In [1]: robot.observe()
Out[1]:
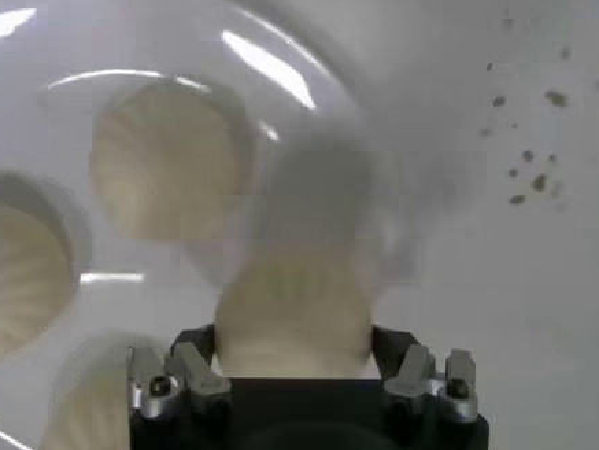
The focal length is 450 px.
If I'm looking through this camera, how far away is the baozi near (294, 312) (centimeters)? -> 22.3 cm
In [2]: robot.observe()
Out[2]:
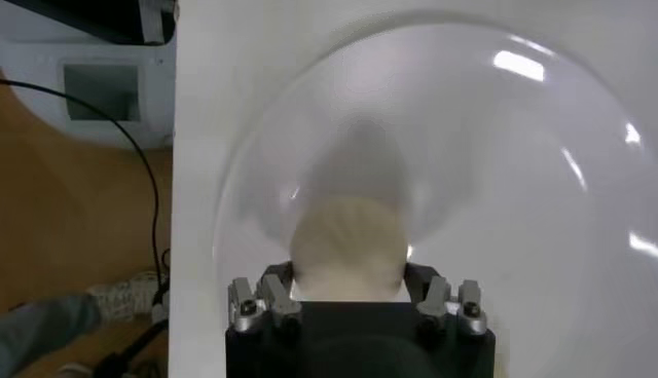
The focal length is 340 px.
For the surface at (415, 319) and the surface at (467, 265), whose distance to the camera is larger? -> the surface at (467, 265)
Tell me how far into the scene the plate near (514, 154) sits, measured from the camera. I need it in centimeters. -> 24.8 cm
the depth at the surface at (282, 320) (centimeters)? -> 14.6 cm
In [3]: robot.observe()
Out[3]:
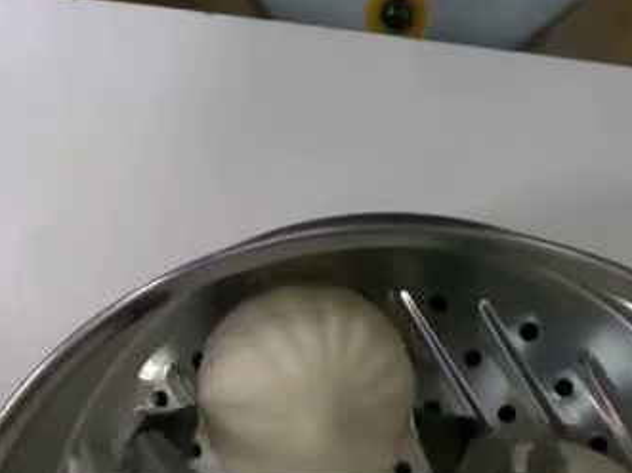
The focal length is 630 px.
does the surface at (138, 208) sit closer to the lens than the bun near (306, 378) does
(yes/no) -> no
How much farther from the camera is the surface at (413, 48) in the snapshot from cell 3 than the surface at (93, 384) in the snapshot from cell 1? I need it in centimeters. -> 13.6 cm
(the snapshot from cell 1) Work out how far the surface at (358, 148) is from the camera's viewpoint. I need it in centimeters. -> 25.6 cm
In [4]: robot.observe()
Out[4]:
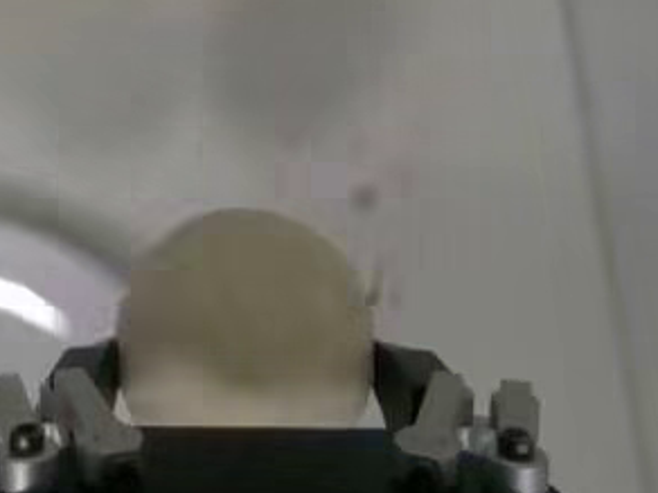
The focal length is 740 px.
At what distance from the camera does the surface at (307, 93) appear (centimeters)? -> 41.2 cm
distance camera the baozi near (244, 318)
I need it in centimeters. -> 22.5 cm
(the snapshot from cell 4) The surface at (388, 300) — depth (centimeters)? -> 42.1 cm
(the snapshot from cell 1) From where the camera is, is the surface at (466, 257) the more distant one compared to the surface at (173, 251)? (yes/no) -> yes
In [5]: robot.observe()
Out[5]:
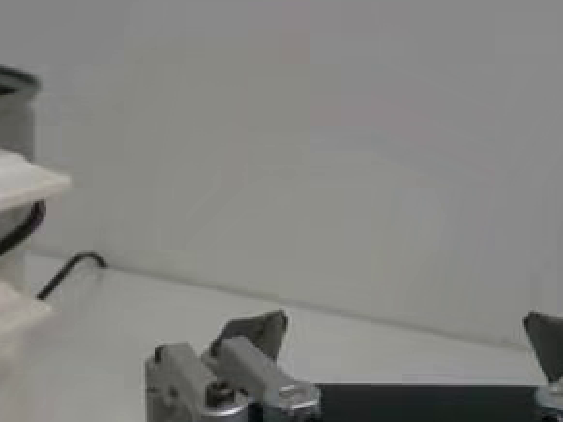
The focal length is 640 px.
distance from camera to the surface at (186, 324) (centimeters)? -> 58.0 cm
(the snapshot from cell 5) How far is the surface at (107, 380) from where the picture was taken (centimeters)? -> 49.6 cm
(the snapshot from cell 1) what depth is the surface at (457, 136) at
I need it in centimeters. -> 29.2 cm
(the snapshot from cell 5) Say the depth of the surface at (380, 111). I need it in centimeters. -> 55.0 cm
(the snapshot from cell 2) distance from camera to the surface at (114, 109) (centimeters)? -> 77.8 cm
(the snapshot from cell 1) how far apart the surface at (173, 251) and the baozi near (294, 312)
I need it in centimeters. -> 8.4 cm
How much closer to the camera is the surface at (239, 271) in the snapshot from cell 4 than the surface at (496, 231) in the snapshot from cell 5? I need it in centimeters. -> 30.9 cm
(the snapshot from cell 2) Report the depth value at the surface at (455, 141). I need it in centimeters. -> 24.8 cm
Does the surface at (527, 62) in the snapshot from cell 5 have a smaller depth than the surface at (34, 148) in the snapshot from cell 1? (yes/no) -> no
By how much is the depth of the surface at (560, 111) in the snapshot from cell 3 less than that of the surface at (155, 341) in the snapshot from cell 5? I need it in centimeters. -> 16.9 cm
